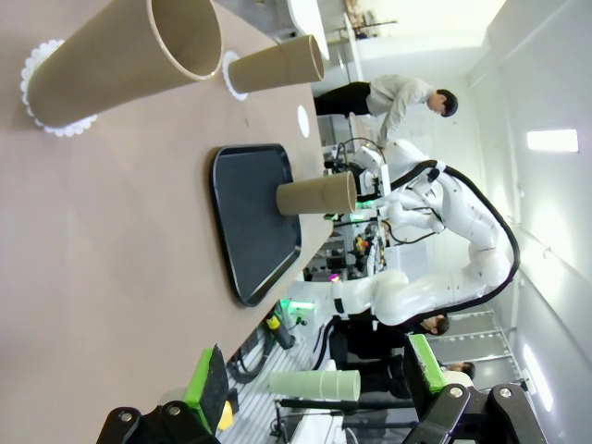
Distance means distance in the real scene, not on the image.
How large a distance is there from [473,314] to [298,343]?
4.27 m

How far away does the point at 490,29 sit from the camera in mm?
2860

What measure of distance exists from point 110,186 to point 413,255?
259.5cm

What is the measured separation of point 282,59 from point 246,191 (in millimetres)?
237

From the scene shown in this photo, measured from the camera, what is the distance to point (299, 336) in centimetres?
108.3

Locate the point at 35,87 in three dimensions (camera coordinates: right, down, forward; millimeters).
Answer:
(-210, -113, 198)

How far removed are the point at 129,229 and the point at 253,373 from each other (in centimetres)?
62.7

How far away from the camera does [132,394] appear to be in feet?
0.96

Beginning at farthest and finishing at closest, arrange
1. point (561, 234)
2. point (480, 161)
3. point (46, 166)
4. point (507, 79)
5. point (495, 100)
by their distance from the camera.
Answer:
point (480, 161), point (495, 100), point (507, 79), point (561, 234), point (46, 166)

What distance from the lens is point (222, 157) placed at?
516 millimetres

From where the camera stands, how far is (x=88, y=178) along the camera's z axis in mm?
276

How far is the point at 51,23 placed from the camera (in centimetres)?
21.5

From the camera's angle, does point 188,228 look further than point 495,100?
No

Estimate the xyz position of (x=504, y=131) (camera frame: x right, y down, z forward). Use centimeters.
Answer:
(243.6, -111.0, 329.4)

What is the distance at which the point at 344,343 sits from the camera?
2655 millimetres

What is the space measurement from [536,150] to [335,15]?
2660 millimetres

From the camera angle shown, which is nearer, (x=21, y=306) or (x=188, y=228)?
(x=21, y=306)

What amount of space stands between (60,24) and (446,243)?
5.14 meters

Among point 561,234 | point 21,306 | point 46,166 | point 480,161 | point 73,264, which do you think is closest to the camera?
point 21,306

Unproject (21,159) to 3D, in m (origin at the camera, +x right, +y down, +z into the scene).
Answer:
(-0.220, -0.055, 0.205)

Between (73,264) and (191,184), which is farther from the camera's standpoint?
(191,184)

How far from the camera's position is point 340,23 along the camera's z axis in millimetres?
3369

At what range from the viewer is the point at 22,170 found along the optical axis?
0.21m
